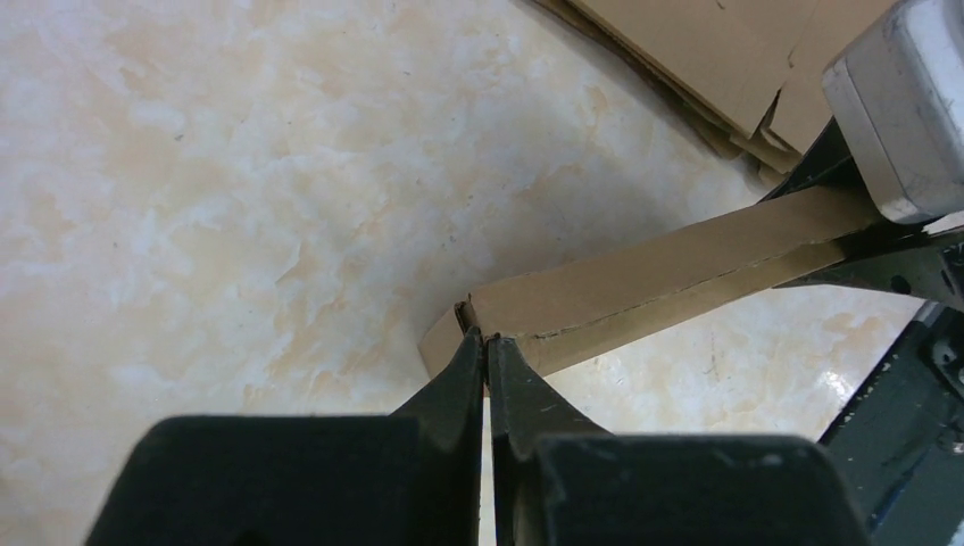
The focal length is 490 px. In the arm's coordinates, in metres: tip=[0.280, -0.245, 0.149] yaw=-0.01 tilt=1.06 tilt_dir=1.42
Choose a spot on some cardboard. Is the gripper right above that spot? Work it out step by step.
Cardboard: pixel (573, 309)
Where the gripper would land: (433, 347)
Error right in the image ≈ 0.026 m
Error up in the image ≈ 0.008 m
Image right, in the arm's axes = (cos(yaw), sin(yaw)) = (cos(-0.01), sin(-0.01)) = (1.000, -0.010)
Image up, in the arm's axes = (-sin(yaw), cos(yaw)) = (0.010, 1.000)
Move = error right × image right + error up × image up = 0.026 × (1.000, -0.010) + 0.008 × (0.010, 1.000) = (0.026, 0.008) m
New position = tip + move = (0.280, -0.245) + (0.026, 0.008) = (0.306, -0.237) m
Length of the move = √(0.026² + 0.008²) = 0.027 m
Lined up (within 0.02 m)? 0.027 ≥ 0.02, so no
